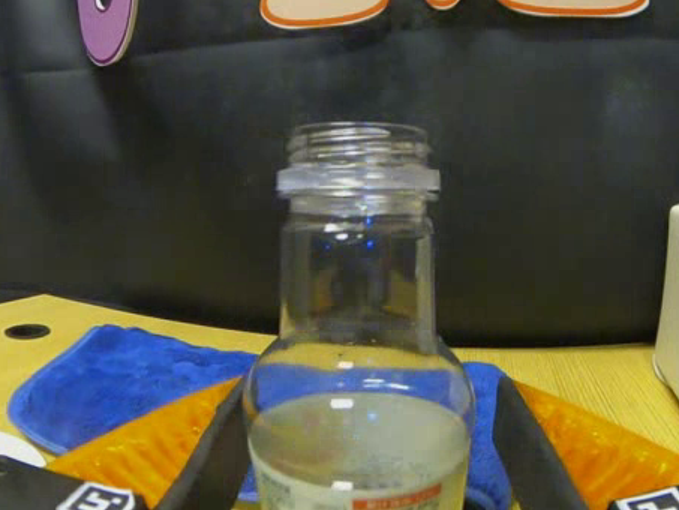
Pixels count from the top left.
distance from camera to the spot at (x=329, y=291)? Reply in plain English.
Along the camera's viewing axis, the spot at (x=329, y=291) is 0.111 metres out.

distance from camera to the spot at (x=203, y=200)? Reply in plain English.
Along the camera's viewing axis, the spot at (x=203, y=200) is 0.501 metres out.

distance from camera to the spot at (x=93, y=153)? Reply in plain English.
Along the camera's viewing axis, the spot at (x=93, y=153) is 0.530 metres out.

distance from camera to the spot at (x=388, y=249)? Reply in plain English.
Along the camera's viewing axis, the spot at (x=388, y=249) is 0.107 metres out.

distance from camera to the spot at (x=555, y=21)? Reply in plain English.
Along the camera's viewing axis, the spot at (x=555, y=21) is 0.338 metres out.

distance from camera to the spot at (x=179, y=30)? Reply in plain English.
Along the camera's viewing axis, the spot at (x=179, y=30) is 0.449 metres out.

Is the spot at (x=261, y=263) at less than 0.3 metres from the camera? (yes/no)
No

